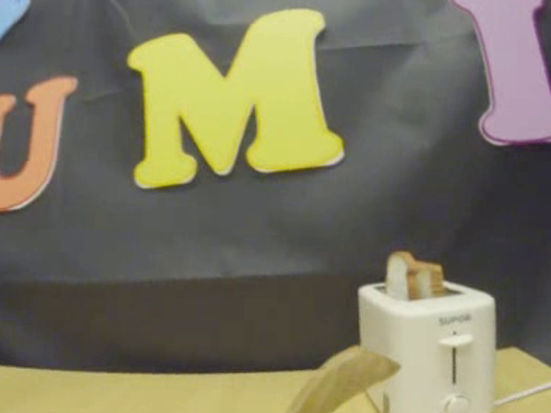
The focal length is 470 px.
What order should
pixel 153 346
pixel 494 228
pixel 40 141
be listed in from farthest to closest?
pixel 40 141 > pixel 153 346 > pixel 494 228

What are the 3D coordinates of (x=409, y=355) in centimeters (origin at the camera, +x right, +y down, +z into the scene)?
(13.6, 16.3, 43.0)

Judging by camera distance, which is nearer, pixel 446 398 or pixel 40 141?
pixel 446 398

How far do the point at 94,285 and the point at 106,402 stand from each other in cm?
25.1

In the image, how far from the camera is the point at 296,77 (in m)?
0.71

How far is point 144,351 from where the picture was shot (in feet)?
2.42

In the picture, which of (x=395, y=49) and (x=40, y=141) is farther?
(x=40, y=141)

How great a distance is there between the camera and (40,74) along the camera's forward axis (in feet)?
2.95

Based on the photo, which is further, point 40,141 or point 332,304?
point 40,141

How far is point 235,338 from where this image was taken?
70.5cm

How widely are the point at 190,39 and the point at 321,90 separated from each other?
0.28m

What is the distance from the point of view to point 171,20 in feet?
2.69

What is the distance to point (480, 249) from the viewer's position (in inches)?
25.03

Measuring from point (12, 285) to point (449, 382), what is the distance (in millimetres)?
805

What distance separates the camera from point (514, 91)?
611mm

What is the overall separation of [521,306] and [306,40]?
580 millimetres

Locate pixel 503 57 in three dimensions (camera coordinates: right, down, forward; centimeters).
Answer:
(33.9, -26.9, 61.8)

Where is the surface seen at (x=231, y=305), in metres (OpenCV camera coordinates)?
(-0.068, 0.171, 0.703)

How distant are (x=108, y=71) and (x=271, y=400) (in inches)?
28.70

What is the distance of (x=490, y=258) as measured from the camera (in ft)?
2.08

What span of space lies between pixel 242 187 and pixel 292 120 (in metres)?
0.14

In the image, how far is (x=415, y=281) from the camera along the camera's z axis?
53.5 centimetres

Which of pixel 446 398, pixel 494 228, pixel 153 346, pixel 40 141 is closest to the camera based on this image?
pixel 446 398
